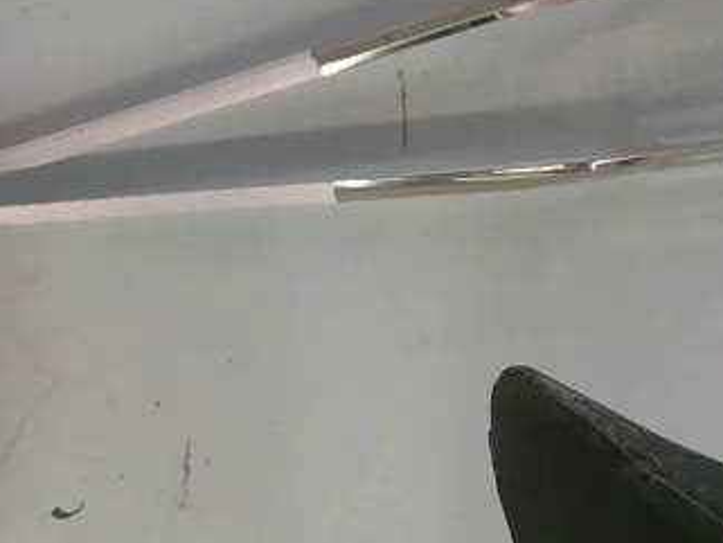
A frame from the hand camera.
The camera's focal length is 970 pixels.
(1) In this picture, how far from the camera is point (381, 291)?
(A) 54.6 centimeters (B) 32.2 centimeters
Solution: B
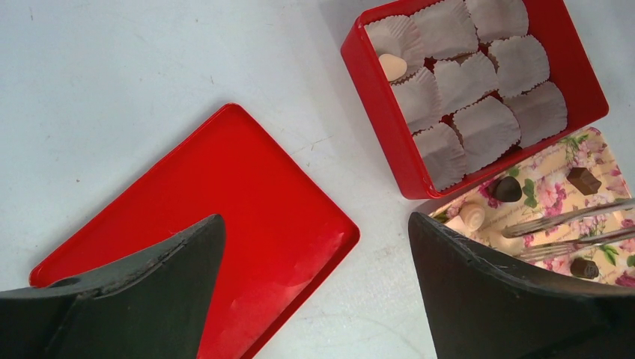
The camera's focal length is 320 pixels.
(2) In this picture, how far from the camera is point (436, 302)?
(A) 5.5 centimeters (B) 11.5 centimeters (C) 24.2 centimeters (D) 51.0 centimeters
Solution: B
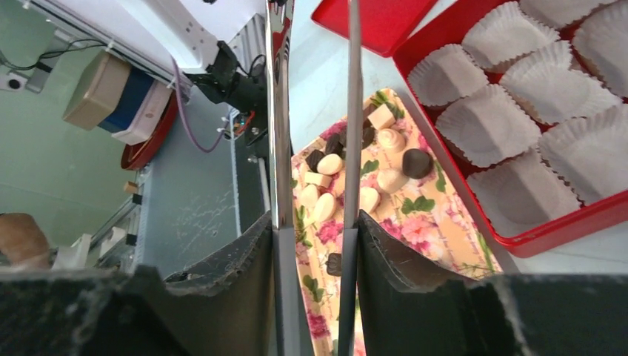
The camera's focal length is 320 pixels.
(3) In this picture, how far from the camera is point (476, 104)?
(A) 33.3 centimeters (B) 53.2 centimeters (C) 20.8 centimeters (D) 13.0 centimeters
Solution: A
